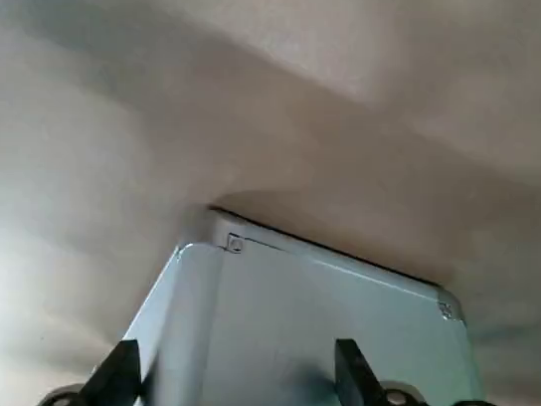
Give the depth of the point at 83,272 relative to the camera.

23.3 centimeters.

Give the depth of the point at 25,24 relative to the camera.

11.5 centimeters.

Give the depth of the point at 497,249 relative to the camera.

19.2 centimeters.

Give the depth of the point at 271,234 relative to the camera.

17.7 centimeters.

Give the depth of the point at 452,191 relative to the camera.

16.2 centimeters.

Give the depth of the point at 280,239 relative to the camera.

17.7 centimeters.

